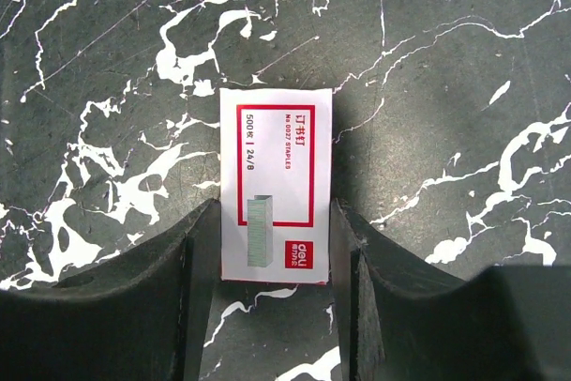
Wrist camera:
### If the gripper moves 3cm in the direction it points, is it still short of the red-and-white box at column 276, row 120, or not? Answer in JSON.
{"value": false}

